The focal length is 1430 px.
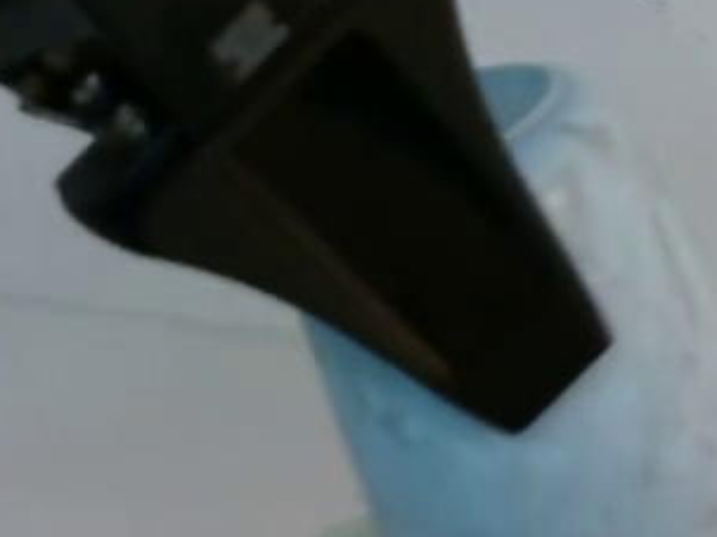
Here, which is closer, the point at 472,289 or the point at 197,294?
the point at 472,289

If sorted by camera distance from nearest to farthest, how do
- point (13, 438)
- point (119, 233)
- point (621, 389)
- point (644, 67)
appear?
point (119, 233) < point (621, 389) < point (644, 67) < point (13, 438)

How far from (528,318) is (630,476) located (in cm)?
3.5

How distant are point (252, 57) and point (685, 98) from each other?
471mm

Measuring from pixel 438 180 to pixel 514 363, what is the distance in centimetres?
3.2

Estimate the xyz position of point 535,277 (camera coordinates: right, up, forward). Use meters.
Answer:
(0.025, -0.001, 0.204)

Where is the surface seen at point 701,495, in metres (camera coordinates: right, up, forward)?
(0.054, -0.036, 0.229)

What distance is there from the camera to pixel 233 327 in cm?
78.2

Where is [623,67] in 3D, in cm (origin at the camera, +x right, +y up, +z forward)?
(11.2, 8.6, 61.5)

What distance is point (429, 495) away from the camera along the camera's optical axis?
0.229 m

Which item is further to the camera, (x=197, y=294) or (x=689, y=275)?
(x=197, y=294)

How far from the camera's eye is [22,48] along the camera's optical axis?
17.4 cm

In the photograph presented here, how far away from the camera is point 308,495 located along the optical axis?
2.150ft

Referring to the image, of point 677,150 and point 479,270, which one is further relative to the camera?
point 677,150

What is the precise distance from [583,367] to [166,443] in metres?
0.510

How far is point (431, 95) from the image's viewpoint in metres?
0.186

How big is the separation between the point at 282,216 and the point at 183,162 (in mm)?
16

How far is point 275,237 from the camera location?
184 millimetres

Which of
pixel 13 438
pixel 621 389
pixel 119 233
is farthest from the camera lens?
pixel 13 438

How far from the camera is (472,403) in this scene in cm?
20.9

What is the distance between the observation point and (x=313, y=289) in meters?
0.190

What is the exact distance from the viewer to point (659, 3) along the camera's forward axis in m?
0.594
